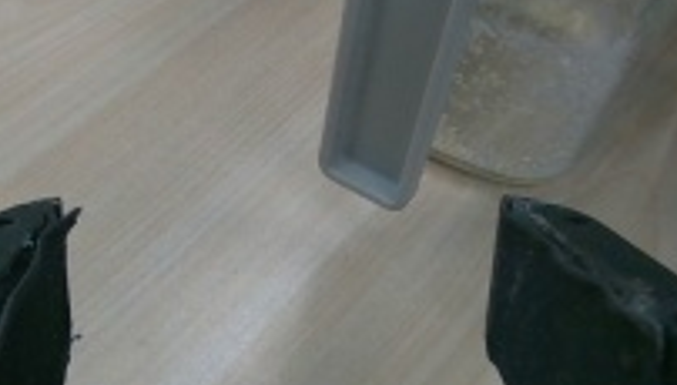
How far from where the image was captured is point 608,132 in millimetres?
215

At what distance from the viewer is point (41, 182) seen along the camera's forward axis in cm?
18.4

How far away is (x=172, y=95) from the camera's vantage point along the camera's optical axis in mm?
209

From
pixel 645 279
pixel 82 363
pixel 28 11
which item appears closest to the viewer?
pixel 645 279

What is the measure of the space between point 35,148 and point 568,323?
0.15 m

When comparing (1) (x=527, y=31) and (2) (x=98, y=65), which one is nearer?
(1) (x=527, y=31)

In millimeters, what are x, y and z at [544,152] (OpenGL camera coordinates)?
(51, 10, -192)

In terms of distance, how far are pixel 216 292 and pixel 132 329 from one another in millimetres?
21

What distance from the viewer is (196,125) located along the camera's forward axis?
203 mm

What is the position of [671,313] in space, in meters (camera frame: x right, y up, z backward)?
(0.032, -0.012, -0.076)

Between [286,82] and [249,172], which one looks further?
[286,82]

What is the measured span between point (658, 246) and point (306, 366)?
93 mm

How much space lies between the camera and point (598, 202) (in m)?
0.20

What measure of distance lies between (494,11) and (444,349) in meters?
0.07

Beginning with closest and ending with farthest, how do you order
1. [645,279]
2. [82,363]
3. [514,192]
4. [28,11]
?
[645,279], [82,363], [514,192], [28,11]

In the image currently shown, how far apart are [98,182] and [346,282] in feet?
0.23

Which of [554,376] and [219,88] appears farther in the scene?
[219,88]

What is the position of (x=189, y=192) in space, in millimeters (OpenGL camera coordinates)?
(-39, 0, -187)

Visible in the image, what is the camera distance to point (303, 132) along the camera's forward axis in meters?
0.20

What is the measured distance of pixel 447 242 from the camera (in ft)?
0.61

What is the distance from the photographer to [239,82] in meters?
0.21

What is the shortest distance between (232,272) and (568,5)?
94 millimetres

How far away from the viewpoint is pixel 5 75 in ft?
0.68
